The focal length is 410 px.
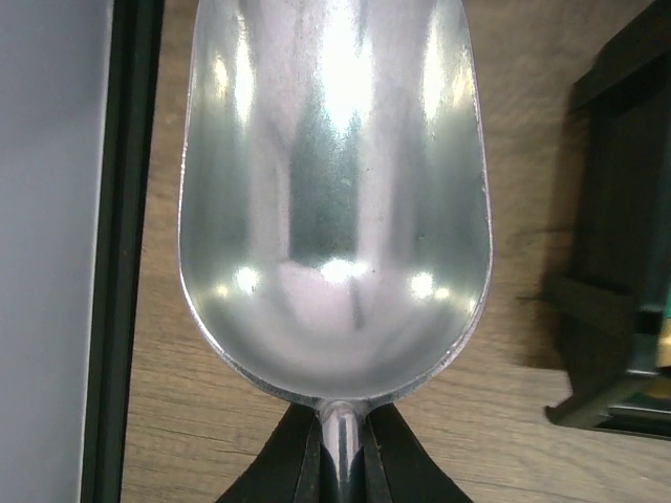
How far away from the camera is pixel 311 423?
0.073 meters

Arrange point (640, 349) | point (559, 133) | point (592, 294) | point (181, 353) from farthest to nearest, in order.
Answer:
point (181, 353) > point (559, 133) > point (592, 294) > point (640, 349)

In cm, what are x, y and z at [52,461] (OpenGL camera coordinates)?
(-18.4, -13.3, -26.1)

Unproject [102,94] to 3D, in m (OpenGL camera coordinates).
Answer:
(-0.146, 0.099, -0.250)

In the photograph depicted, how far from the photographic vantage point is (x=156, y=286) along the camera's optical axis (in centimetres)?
22.9

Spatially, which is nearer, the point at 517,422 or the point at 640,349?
the point at 640,349

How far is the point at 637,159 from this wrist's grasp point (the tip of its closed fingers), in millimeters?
136

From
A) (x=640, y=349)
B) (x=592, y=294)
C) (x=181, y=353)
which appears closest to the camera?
(x=640, y=349)

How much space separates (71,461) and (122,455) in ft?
0.192

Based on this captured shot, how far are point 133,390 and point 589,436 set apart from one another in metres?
0.246

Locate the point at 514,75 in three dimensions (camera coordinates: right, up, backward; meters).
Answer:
(0.084, 0.087, -0.197)

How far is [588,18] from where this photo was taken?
19.1 centimetres

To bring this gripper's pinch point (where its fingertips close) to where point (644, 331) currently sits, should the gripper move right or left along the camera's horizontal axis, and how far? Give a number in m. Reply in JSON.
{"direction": "right", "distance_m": 0.091}

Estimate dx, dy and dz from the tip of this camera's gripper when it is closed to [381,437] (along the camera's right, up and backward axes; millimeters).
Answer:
(6, 5, 28)

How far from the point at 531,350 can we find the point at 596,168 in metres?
0.091

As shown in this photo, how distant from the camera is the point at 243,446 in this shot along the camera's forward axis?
0.228 meters

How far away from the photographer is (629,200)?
14.6 centimetres

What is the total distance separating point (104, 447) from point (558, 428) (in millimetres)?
272

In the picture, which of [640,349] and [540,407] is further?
[540,407]

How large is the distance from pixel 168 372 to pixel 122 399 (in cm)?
4.4

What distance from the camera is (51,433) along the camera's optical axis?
25.7cm

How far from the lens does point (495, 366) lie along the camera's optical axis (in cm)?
20.7

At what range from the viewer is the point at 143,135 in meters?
0.228

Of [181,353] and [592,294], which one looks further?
[181,353]

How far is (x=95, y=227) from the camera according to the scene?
0.248 metres

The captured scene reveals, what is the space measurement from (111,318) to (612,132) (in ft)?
0.900

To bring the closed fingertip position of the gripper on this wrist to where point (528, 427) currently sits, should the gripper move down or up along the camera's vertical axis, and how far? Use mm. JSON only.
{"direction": "down", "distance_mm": 52}
